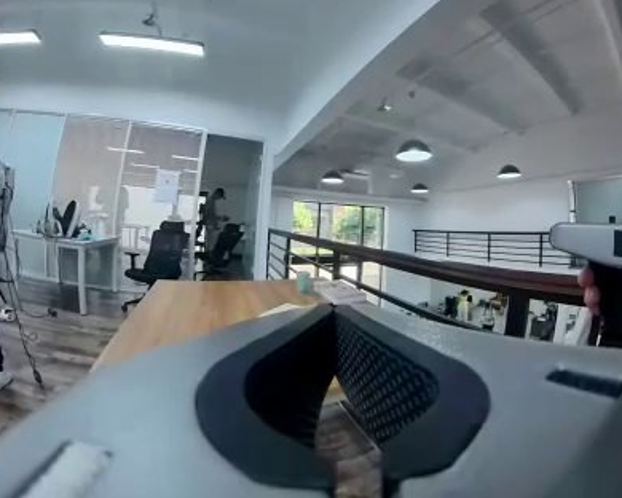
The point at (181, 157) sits 3.07 meters from the camera.
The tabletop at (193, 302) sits 1.05 meters from the camera.
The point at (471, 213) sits 6.13 meters from the camera.
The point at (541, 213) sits 4.33 meters from the camera.
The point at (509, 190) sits 4.97 meters from the camera.
